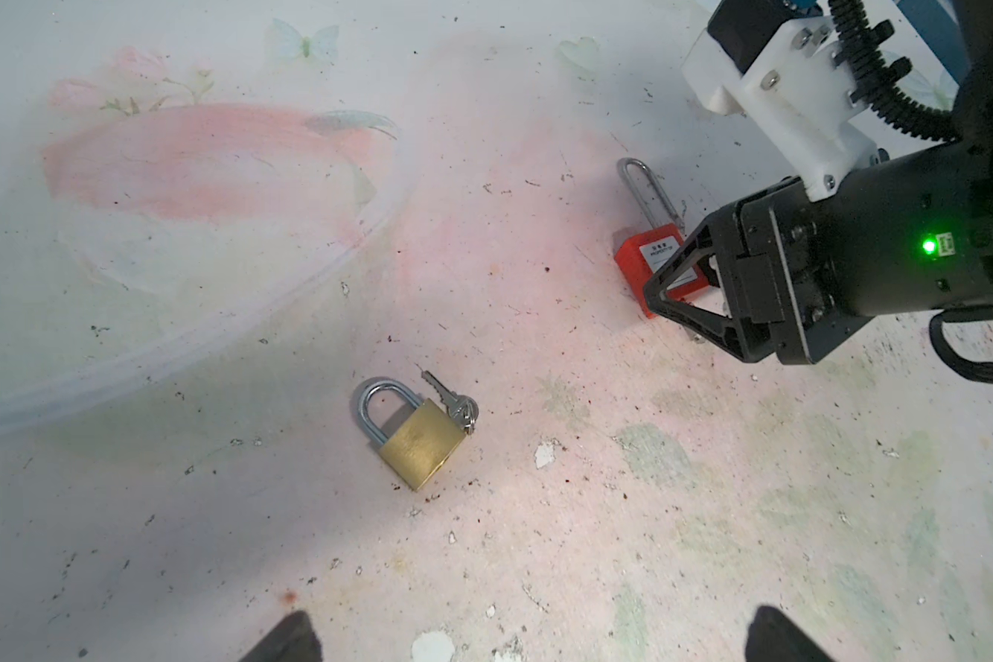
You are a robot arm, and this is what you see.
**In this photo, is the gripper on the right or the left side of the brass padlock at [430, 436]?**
right

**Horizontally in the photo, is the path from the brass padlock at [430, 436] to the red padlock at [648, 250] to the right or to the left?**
right

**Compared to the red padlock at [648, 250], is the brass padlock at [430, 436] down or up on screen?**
down

